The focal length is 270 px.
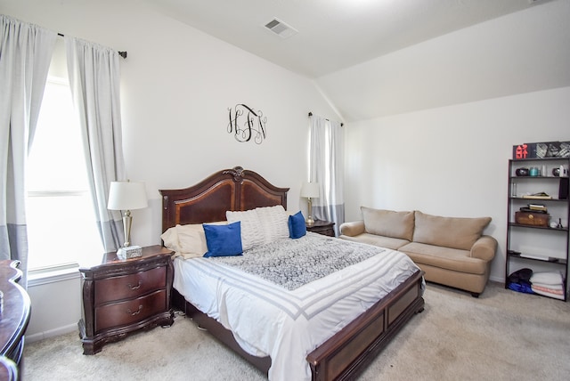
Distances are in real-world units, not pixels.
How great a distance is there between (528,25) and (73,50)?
4.41 m

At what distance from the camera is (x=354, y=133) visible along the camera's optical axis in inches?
209

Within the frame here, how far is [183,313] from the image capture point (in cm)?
269

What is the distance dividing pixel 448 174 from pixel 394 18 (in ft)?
8.18

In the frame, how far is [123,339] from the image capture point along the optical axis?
227 centimetres

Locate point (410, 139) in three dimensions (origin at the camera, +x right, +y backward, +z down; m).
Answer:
(2.14, -4.58, -0.87)

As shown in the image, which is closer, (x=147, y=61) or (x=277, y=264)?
(x=277, y=264)

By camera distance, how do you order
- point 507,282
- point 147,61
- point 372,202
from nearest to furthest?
point 147,61, point 507,282, point 372,202

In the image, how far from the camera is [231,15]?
9.41 feet

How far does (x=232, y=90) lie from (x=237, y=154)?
843 mm

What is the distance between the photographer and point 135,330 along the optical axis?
7.68ft

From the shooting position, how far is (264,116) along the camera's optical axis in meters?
3.94

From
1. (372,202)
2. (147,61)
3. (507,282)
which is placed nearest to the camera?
(147,61)

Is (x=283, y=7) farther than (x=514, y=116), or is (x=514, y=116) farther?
(x=514, y=116)

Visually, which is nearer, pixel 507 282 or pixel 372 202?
pixel 507 282

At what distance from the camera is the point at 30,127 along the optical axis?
2148 mm

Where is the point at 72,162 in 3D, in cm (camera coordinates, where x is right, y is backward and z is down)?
(-202, -255, -27)

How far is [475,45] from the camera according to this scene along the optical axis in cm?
315

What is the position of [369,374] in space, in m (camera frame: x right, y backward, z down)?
(0.61, -1.93, 1.33)

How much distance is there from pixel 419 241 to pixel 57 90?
4.76 meters

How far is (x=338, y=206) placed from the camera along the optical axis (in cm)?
506

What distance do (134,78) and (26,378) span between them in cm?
259

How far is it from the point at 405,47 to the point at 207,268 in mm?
3557
